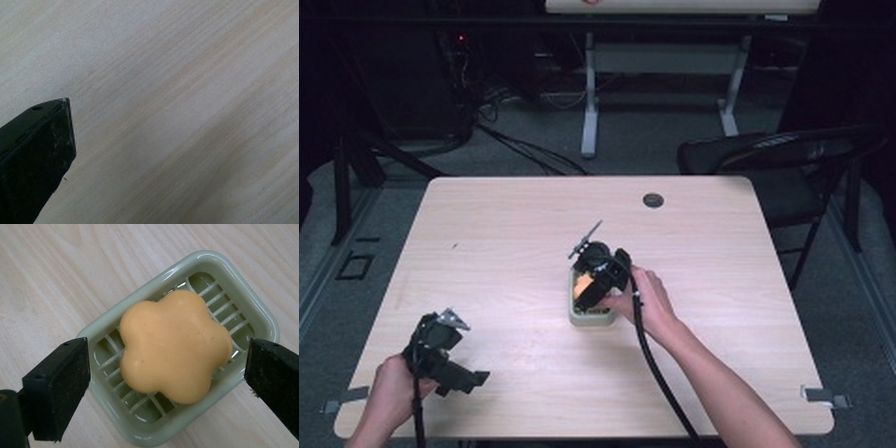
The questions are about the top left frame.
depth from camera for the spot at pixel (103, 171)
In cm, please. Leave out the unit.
13.0
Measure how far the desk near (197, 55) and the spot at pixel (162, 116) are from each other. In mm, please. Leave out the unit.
37
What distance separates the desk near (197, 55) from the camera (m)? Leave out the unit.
0.132
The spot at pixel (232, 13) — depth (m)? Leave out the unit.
0.133
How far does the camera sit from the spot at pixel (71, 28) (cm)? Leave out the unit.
13.6
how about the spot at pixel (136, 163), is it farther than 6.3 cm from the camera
yep
